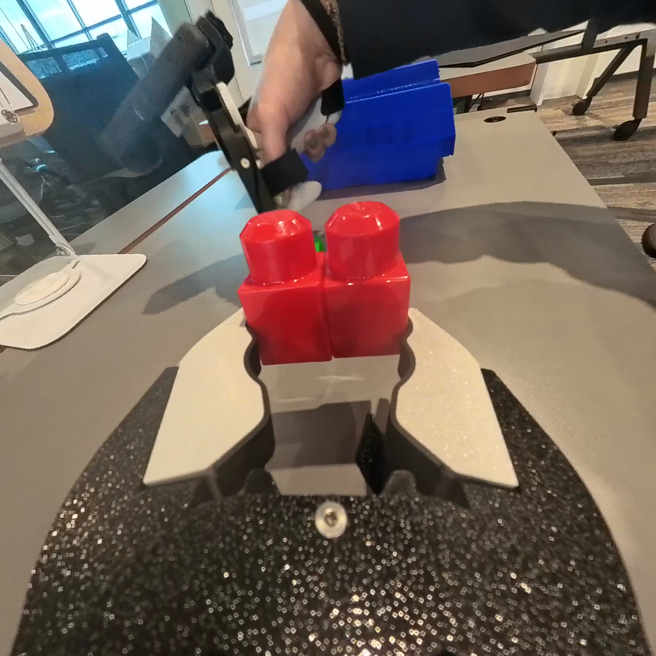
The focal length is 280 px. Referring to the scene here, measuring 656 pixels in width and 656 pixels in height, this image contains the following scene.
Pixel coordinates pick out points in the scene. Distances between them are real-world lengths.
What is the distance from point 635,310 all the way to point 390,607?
255 millimetres

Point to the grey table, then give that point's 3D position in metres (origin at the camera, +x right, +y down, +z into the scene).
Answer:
(532, 319), at (0.147, -0.006, 0.199)

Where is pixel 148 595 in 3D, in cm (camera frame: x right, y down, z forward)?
(-2.7, 4.0, 4.1)

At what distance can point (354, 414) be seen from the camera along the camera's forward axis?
17.5 centimetres

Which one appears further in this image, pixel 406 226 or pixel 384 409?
pixel 406 226

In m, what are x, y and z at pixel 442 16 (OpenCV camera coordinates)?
(0.082, -0.221, 0.195)

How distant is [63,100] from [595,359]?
1.412 metres

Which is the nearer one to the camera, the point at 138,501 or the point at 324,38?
the point at 138,501

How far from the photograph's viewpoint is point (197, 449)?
6.5cm

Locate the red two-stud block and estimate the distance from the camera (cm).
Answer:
(329, 301), 10.2 cm

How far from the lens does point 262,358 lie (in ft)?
0.391

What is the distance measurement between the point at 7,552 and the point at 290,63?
0.357m

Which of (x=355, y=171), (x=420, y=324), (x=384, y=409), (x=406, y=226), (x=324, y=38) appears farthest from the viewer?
(x=355, y=171)

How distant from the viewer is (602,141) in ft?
6.270

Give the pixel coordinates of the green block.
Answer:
(318, 244)

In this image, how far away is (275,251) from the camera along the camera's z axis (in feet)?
0.309

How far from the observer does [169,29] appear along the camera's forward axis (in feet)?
10.142

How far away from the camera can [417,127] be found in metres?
0.337

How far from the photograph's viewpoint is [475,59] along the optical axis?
591 mm

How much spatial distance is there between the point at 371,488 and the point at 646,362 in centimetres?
17.8
